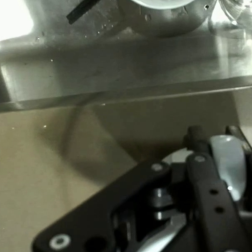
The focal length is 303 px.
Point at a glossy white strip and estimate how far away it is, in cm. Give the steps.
Pixel: (231, 168)
Edge pixels: (224, 135), (238, 201)
Apparent span = √((238 − 224)² + (201 − 135)²) = 67 px
Real span ≈ 3.2 cm
Depth = focal length × real span / apparent span = 303 × 3.2 / 67 = 14.5 cm
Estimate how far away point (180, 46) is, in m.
0.348
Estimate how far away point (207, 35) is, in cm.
36.0
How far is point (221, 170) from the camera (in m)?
0.135
